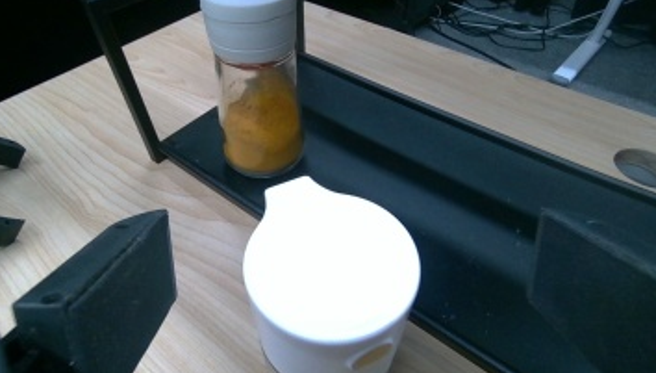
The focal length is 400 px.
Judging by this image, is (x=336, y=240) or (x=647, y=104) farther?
(x=647, y=104)

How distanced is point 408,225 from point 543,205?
0.351 ft

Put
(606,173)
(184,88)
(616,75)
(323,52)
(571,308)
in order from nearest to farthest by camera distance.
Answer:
(571,308) → (606,173) → (184,88) → (323,52) → (616,75)

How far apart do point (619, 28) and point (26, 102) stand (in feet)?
7.470

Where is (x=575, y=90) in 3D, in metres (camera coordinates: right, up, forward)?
(0.935, 0.364, 1.567)

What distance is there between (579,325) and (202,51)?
492mm

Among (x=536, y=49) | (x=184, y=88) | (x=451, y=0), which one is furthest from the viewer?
(x=451, y=0)

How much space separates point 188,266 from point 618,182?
33.2cm

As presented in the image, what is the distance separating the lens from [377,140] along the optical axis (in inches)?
14.06

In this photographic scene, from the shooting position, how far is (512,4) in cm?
203.9

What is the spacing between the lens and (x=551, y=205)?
310mm

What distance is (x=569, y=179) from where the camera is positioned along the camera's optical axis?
0.330 metres

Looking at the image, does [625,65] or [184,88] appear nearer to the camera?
[184,88]

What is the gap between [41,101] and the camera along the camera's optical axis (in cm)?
41.3

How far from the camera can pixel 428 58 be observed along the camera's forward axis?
0.483 meters

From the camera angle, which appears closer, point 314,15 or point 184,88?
point 184,88

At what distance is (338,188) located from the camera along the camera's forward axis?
316mm

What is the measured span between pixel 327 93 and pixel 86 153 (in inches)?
9.17

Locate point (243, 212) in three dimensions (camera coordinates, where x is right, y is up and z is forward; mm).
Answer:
(-67, -21, 314)

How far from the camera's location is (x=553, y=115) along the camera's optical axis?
0.410m

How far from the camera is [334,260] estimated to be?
13.3 cm

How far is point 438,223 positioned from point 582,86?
1621 mm

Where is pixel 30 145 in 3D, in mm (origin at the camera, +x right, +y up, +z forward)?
(-279, 38, 364)
